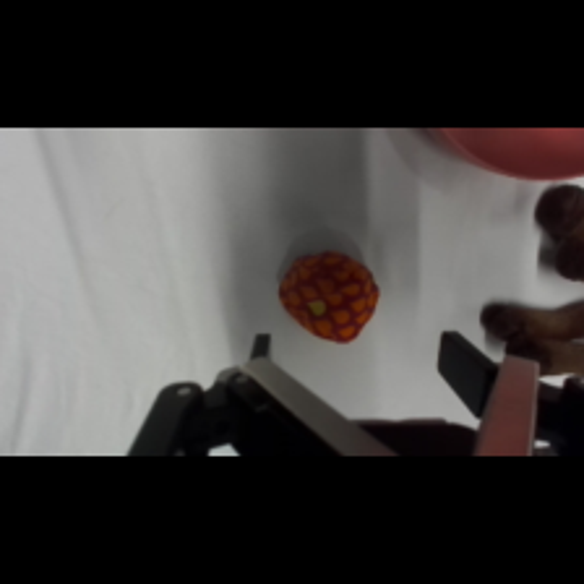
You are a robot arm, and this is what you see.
Prompt: How wide is the red ball at [329, 295] where the fingers would close on it?
Response: 6.8 cm

Prompt: the depth at the pink bowl at [514, 147]?
Response: 21.7 cm

Prompt: What depth does the camera see the brown soft toy at [561, 222] at?
Response: 23.1 cm

